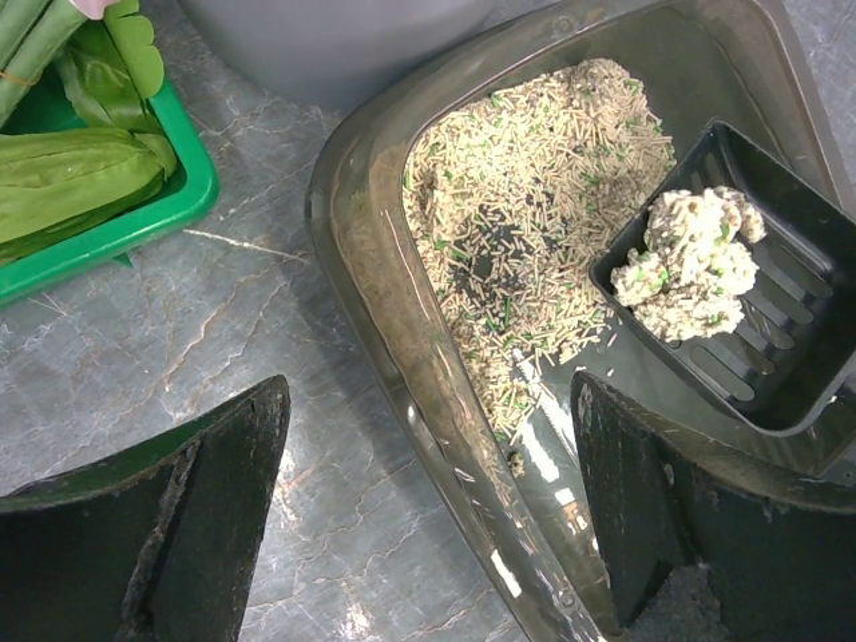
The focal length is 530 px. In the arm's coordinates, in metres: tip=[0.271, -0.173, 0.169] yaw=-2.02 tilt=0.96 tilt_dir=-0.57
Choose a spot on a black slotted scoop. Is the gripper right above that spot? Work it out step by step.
Black slotted scoop: pixel (771, 373)
Spot straight below the gripper: (399, 382)
Gap right in the picture ≈ 0.165 m
Gap up in the picture ≈ 0.003 m
Picture right, in the arm's axes = (cos(yaw), sin(yaw)) = (cos(-2.02), sin(-2.02)) = (-0.434, -0.901)
Picture up, in the arm's axes = (-sin(yaw), cos(yaw)) = (0.901, -0.434)
Move = gap right · picture right + gap up · picture up = 0.165 · (-0.434, -0.901) + 0.003 · (0.901, -0.434) = (-0.069, -0.150) m
Goal = tip + move = (0.271, -0.173) + (-0.069, -0.150) = (0.202, -0.323) m
Length of the move = √((-0.069)² + (-0.150)²) = 0.165 m
Lined up (within 0.02 m)? 0.165 ≥ 0.02, so no
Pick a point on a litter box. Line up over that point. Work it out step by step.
Litter box: pixel (724, 59)
Spot straight below the gripper: (399, 382)
Gap right in the picture ≈ 0.169 m
Gap up in the picture ≈ 0.166 m
Picture right, in the arm's axes = (cos(yaw), sin(yaw)) = (cos(-2.02), sin(-2.02)) = (-0.434, -0.901)
Picture up, in the arm's axes = (-sin(yaw), cos(yaw)) = (0.901, -0.434)
Move = gap right · picture right + gap up · picture up = 0.169 · (-0.434, -0.901) + 0.166 · (0.901, -0.434) = (0.076, -0.224) m
Goal = tip + move = (0.271, -0.173) + (0.076, -0.224) = (0.347, -0.397) m
Length of the move = √(0.076² + (-0.224)²) = 0.237 m
Lined up already (within 0.02 m)? 0.237 ≥ 0.02, so no
